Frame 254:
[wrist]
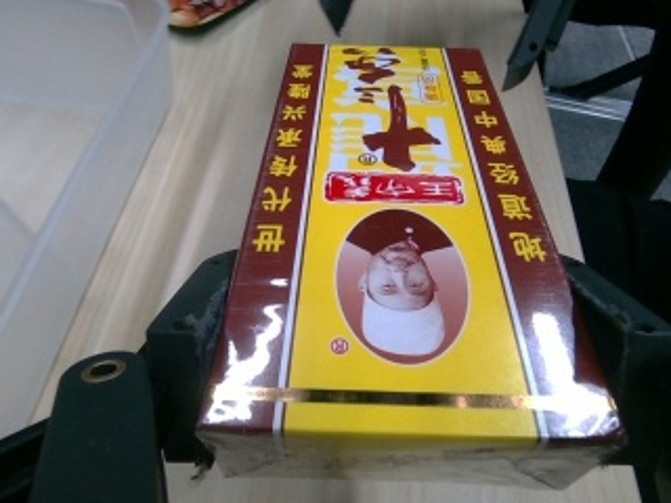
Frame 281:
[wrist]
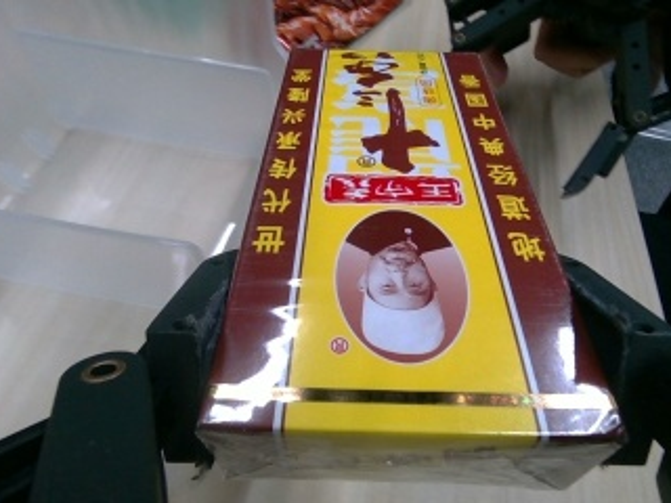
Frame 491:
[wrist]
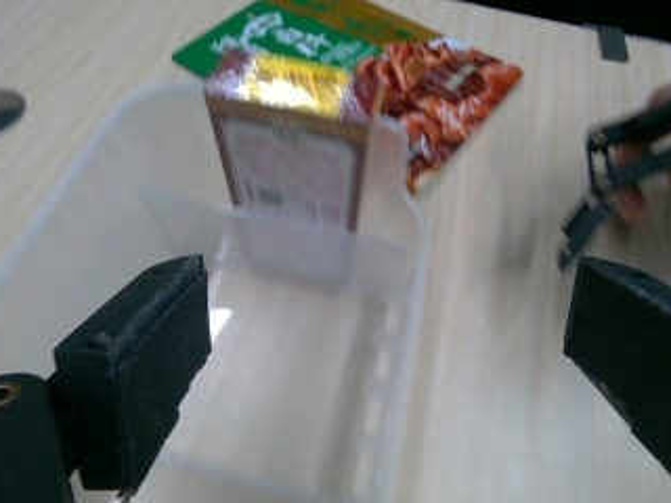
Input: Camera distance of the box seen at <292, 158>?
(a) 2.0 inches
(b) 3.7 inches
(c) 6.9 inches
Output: c
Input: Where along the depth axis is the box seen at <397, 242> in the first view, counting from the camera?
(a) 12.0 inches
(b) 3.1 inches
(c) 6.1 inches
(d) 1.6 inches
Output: b
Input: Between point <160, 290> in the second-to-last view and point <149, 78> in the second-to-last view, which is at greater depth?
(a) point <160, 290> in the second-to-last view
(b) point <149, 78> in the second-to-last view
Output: b
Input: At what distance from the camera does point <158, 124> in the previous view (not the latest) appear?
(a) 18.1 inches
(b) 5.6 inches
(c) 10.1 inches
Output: c
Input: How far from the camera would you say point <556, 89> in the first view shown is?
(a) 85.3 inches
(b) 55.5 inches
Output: b
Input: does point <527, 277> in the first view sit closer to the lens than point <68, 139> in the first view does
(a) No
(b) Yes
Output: b
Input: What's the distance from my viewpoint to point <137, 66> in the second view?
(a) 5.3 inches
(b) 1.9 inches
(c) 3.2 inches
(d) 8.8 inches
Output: d
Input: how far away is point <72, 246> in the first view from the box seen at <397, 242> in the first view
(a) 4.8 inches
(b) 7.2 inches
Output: a
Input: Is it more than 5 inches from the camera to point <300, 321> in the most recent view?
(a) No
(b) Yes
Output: b
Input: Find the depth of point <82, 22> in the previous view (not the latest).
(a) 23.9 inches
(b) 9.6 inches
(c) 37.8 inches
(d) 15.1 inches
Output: b
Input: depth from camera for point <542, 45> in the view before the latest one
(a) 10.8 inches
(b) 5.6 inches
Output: a
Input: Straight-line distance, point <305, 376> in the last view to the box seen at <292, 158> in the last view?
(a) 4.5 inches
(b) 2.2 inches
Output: a
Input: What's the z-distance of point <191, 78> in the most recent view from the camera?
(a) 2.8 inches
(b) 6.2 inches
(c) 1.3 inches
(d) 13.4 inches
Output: d
